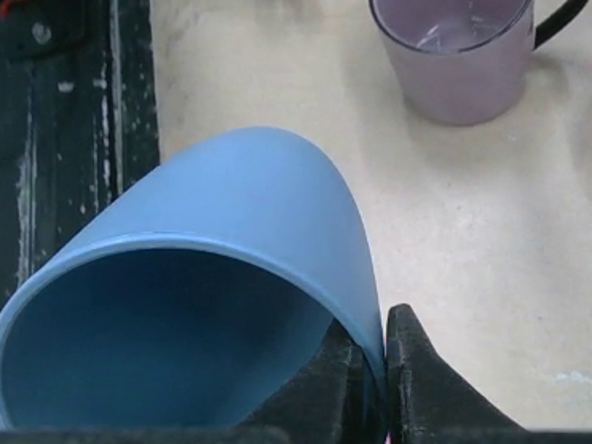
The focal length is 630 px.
1. Checking: how far is point column 86, row 168 from the cup at column 181, row 291? [inches]
13.0
2. How big is the depth gap between point column 292, row 149 and point column 315, row 360? [inches]
2.7
3. Estimate the camera's range to the cup at column 181, row 291. [inches]
7.0
4. dist point column 500, row 248 to point column 114, row 345? [inches]
10.4
